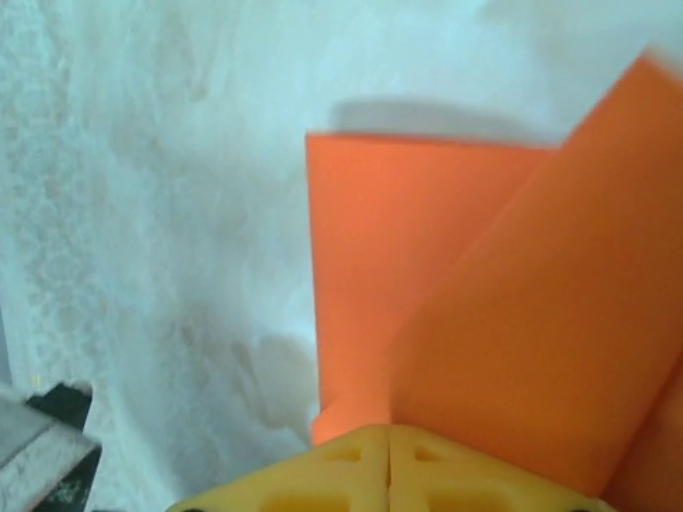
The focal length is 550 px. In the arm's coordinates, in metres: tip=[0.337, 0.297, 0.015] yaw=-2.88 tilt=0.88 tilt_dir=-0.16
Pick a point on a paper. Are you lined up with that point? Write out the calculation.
Paper: at (403, 253)
Spot straight below the gripper: (419, 439)
Gap right in the picture ≈ 0.002 m
Gap up in the picture ≈ 0.034 m
Picture right, in the arm's axes = (cos(yaw), sin(yaw)) = (cos(-2.88), sin(-2.88)) = (-0.966, -0.259)
Picture up, in the arm's axes = (-sin(yaw), cos(yaw)) = (0.259, -0.966)
Move = gap right · picture right + gap up · picture up = 0.002 · (-0.966, -0.259) + 0.034 · (0.259, -0.966) = (0.007, -0.033) m
New position = tip + move = (0.337, 0.297) + (0.007, -0.033) = (0.344, 0.264) m
Length of the move = √(0.007² + (-0.033)²) = 0.034 m
Lined up (within 0.02 m)? 0.034 ≥ 0.02, so no
